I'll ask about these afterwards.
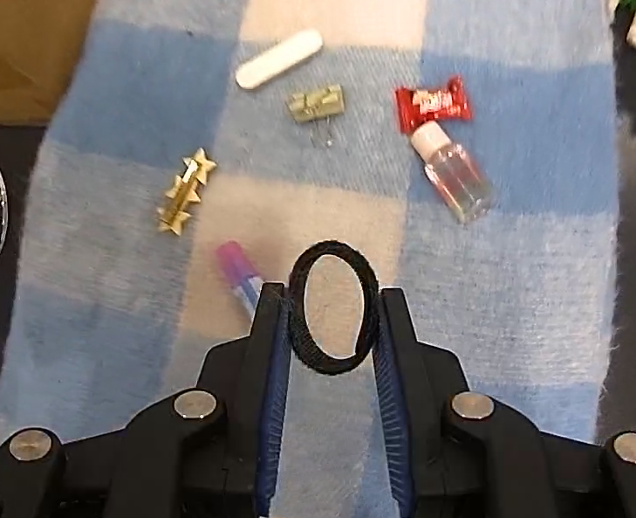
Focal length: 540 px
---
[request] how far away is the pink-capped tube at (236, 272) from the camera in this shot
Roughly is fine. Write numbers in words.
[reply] thirty-two centimetres
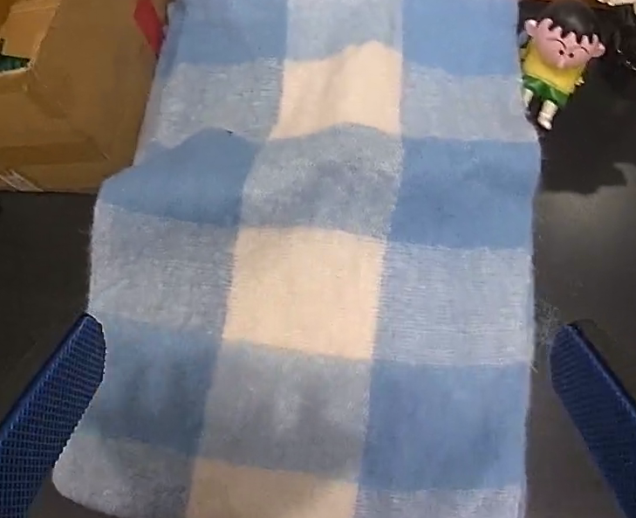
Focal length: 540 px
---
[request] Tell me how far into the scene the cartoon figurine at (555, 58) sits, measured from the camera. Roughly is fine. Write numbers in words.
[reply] forty-seven centimetres
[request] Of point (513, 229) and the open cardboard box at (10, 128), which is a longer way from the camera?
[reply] point (513, 229)
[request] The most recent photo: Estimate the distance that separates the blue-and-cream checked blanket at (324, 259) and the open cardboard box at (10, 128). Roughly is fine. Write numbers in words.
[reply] thirty centimetres
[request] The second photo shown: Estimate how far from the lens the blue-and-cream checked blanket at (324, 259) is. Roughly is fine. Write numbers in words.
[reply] forty-seven centimetres
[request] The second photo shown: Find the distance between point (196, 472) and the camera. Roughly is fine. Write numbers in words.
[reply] forty-three centimetres
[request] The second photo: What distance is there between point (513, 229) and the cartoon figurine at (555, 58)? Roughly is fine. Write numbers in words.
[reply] eighteen centimetres
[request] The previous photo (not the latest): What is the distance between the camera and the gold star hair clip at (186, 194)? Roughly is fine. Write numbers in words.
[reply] thirty-four centimetres
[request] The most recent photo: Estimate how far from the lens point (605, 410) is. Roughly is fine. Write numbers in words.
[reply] nine centimetres
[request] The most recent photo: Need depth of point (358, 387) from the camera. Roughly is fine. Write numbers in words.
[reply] forty-four centimetres
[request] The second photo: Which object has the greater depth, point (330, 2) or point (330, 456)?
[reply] point (330, 2)
